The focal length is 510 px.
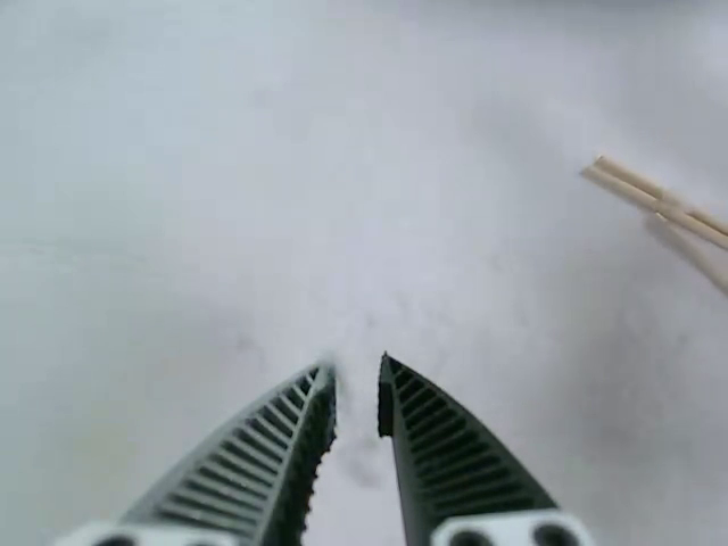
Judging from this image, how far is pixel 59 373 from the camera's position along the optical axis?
0.962 feet

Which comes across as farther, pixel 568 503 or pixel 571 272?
pixel 571 272

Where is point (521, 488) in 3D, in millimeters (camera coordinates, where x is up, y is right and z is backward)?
(-36, 26, -86)

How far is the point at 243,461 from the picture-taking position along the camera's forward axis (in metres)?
0.09

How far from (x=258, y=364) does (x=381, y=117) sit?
7.34 inches

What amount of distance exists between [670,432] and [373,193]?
0.21 meters

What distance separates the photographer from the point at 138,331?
300mm

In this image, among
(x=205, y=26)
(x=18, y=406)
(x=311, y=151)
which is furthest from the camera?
(x=205, y=26)

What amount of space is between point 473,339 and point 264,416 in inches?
7.53

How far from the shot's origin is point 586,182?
12.41 inches

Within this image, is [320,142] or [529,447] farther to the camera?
[320,142]

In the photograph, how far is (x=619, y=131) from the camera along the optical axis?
0.33 metres

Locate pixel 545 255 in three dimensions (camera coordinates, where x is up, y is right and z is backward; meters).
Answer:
(0.011, 0.104, -0.297)

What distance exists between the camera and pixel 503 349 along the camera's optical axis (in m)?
0.28

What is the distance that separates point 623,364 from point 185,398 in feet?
0.76

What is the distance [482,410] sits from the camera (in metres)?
0.26

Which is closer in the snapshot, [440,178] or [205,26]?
[440,178]

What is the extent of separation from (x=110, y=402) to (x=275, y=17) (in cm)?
31.0

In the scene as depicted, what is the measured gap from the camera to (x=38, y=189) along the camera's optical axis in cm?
35.6

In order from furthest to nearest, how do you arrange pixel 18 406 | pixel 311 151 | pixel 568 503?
1. pixel 311 151
2. pixel 18 406
3. pixel 568 503

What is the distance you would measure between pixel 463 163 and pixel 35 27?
387 mm

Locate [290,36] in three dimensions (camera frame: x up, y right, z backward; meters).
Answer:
(0.183, -0.057, -0.399)

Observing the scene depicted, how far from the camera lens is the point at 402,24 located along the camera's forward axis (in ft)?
1.29
